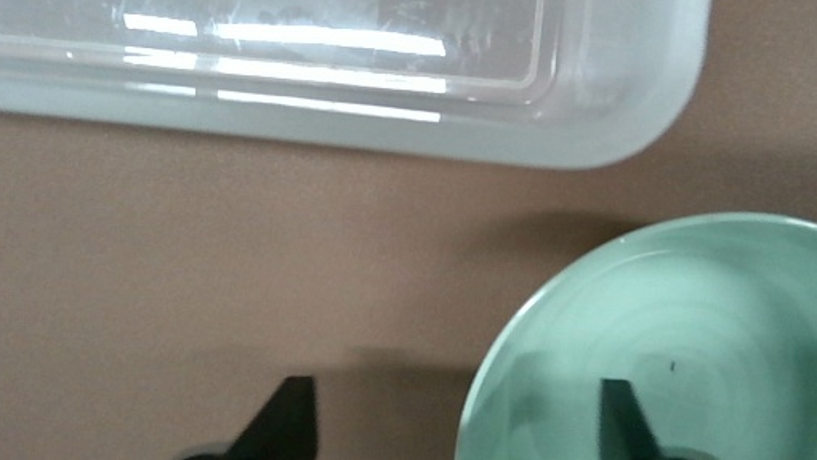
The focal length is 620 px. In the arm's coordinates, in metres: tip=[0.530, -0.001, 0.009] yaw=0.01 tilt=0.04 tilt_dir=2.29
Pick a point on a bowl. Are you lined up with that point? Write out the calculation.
Bowl: pixel (811, 330)
Spot straight below the gripper: (456, 427)
Gap right in the image ≈ 0.097 m
Gap up in the image ≈ 0.022 m
Image right, in the arm's axes = (cos(yaw), sin(yaw)) = (cos(0.01), sin(0.01)) = (1.000, 0.010)
Image up, in the arm's axes = (-sin(yaw), cos(yaw)) = (-0.010, 1.000)
Move = gap right * image right + gap up * image up = 0.097 * (1.000, 0.010) + 0.022 * (-0.010, 1.000) = (0.097, 0.023) m
Target = tip + move = (0.530, -0.001) + (0.097, 0.023) = (0.627, 0.022) m
Length of the move = sqrt(0.097^2 + 0.023^2) = 0.100 m
Lined up (within 0.02 m)? 0.100 >= 0.02, so no
